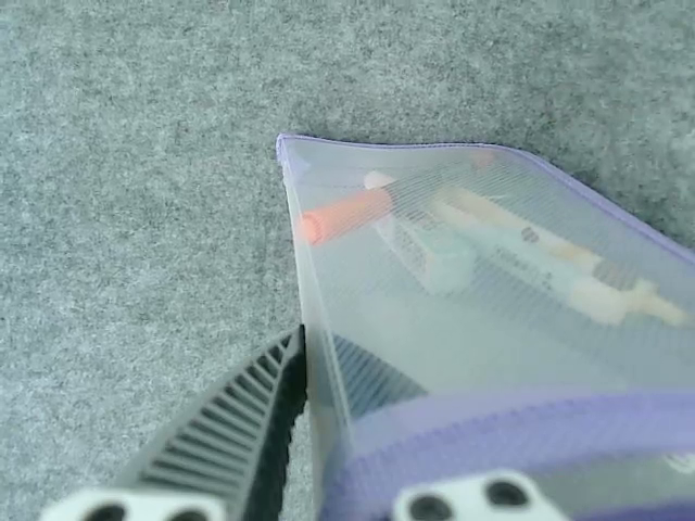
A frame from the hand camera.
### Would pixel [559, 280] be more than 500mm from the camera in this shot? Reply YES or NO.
NO.

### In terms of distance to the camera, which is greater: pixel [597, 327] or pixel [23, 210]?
Pixel [23, 210].

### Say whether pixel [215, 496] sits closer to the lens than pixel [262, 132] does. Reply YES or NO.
YES.

